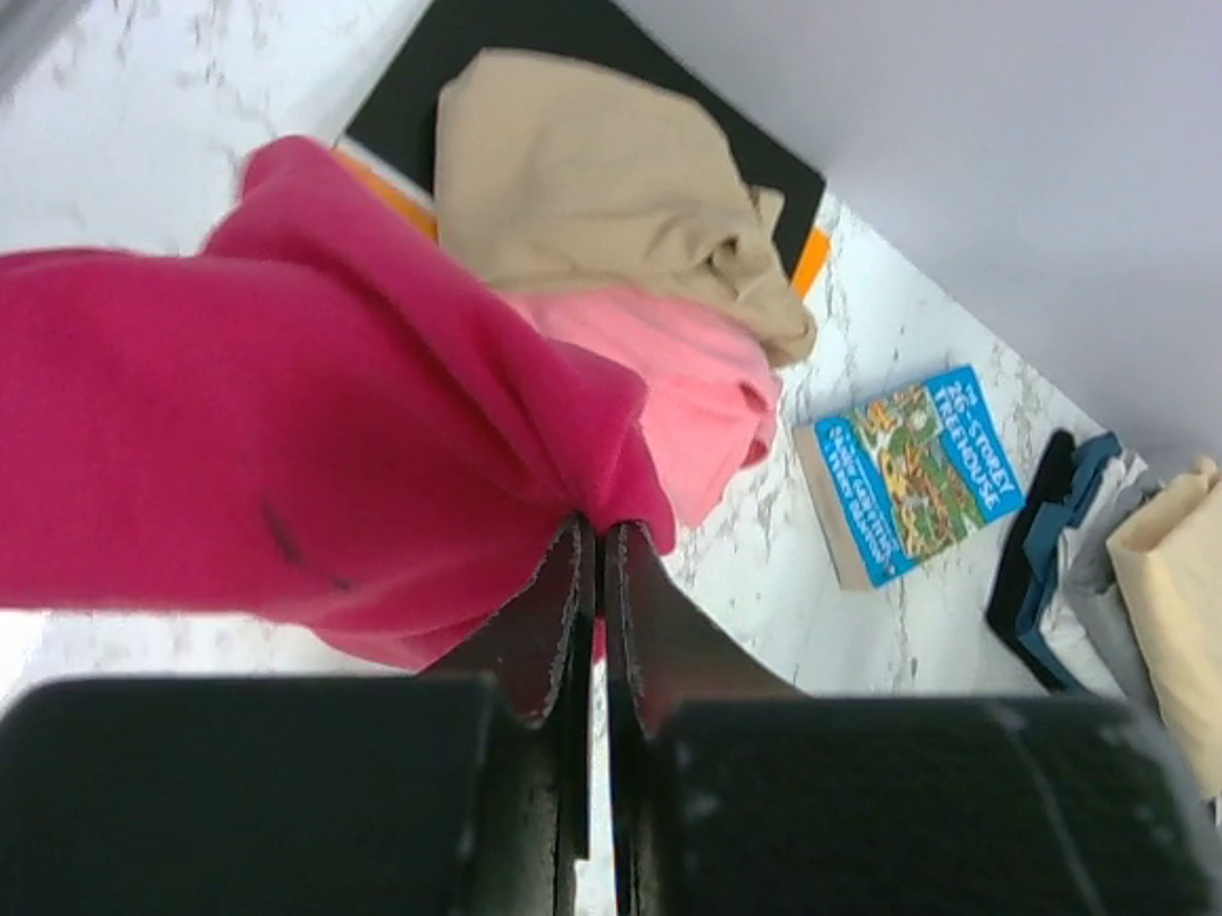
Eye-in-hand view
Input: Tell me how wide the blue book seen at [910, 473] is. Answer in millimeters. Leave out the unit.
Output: 128
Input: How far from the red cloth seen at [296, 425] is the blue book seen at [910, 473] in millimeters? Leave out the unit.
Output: 568
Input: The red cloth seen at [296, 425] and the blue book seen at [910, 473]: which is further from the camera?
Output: blue book
